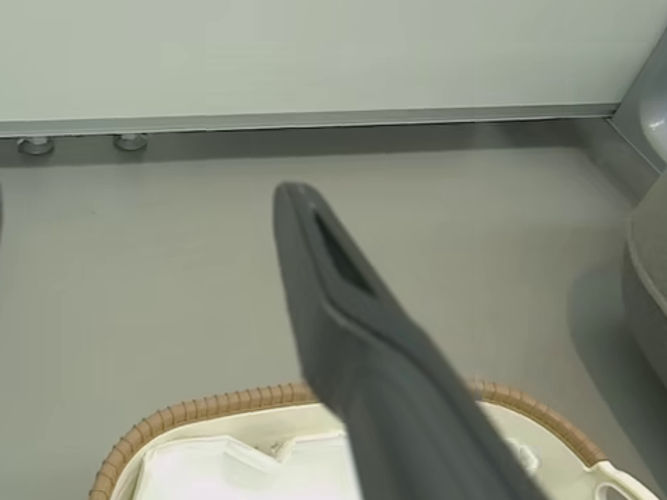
Prompt: What's the depth of point <583, 276> in this frame, in mm? A rough figure will do. Leave out the unit.
Response: 773

Prompt: Is point <143, 154> nearer than 1000 millimeters to the camera or not? Reply YES or NO.
Response: YES

Prompt: What's the range from the camera to point <150, 125>, in mm? A rough figure will do. Leave out the unit.
Response: 664

Prompt: How much extra depth does point <423, 174> have over point <101, 170>, in mm? A rough figure will do. Leave out the unit.
Response: 123

Prompt: Would point <409, 37> be farther from the viewpoint than point <467, 135>? Reply YES or NO.
Response: NO

